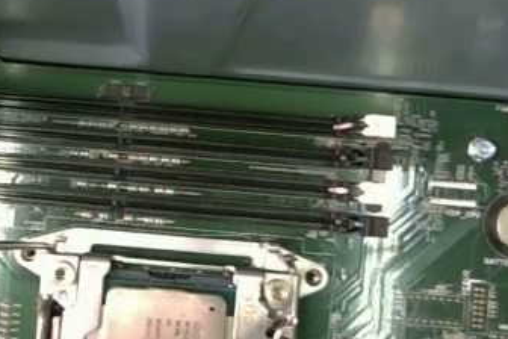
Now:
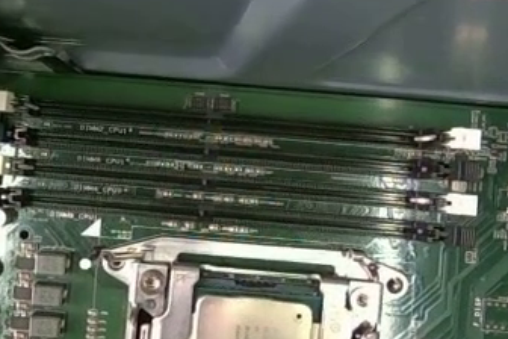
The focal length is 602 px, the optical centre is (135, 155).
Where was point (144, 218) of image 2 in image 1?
[58, 208]
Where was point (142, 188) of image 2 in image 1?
[56, 178]
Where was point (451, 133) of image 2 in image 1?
[365, 121]
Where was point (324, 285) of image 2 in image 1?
[238, 277]
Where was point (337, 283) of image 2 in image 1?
[253, 275]
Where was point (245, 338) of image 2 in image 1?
[156, 331]
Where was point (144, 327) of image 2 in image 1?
[55, 319]
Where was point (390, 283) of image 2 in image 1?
[309, 275]
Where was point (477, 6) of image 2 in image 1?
out of view
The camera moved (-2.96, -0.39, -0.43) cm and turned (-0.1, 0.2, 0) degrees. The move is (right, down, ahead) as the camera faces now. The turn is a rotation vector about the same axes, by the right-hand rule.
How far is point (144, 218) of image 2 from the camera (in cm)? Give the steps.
Same point in image 1: (58, 208)
Lens distortion: small
Corrected for the turn = (58, 208) rotated by (0.1, -0.2, 0) degrees = (56, 207)
Disparity in x = 56 − 144 = -88 px
Pixels from centre = 56 − 135 = -79 px
Depth = (focal length × move right − pixels from centre × move ahead) / disparity = (602 × (-2.96) − (-79) × (-0.43)) / (-88) = (-1781.92 − 33.97) / (-88) = -1815.89 / (-88) = 20.6 cm
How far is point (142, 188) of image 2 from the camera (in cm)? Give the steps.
Same point in image 1: (56, 178)
Lens distortion: small
Corrected for the turn = (56, 178) rotated by (0.1, -0.2, 0) degrees = (54, 177)
Disparity in x = 54 − 142 = -88 px
Pixels from centre = 54 − 135 = -81 px
Depth = (focal length × move right − pixels from centre × move ahead) / disparity = (602 × (-2.96) − (-81) × (-0.43)) / (-88) = (-1781.92 − 34.83) / (-88) = -1816.75 / (-88) = 20.6 cm
